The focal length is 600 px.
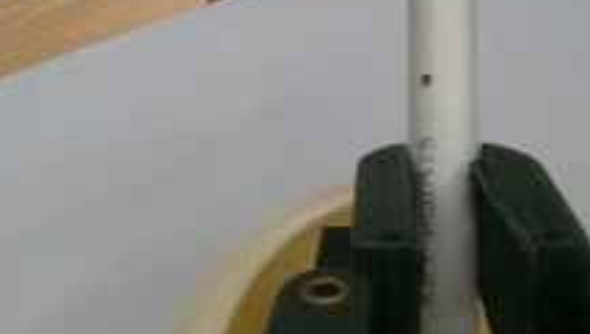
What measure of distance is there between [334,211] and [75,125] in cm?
19.4

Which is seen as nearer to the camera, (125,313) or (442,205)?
(442,205)

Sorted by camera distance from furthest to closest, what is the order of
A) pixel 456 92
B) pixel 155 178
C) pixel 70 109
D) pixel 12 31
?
pixel 12 31
pixel 70 109
pixel 155 178
pixel 456 92

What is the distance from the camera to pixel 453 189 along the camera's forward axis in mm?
88

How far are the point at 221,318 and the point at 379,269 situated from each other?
4.2 centimetres

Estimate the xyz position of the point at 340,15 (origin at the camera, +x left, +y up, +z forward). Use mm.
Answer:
(-25, 82, 324)

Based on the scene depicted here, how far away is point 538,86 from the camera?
28.8cm

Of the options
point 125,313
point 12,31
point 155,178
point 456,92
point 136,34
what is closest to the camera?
point 456,92

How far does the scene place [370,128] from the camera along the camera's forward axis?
27.0 cm

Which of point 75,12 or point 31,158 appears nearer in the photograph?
point 31,158

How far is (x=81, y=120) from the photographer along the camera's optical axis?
27.4cm

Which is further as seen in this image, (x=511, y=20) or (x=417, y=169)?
(x=511, y=20)

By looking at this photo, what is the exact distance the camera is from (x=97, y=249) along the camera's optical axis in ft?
0.76

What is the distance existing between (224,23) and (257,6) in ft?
0.07

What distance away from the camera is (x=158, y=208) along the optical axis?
0.797 feet

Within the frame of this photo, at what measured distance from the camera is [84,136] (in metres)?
0.27

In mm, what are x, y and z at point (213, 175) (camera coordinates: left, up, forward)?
(32, -3, 253)

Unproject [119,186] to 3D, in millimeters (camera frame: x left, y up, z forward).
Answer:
(68, -8, 251)

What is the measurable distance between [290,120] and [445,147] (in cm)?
18.8

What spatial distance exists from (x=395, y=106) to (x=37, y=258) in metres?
0.16

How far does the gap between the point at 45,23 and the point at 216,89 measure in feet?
0.42

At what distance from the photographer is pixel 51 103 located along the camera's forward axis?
28.0 cm

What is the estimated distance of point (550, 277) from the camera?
6.6 cm
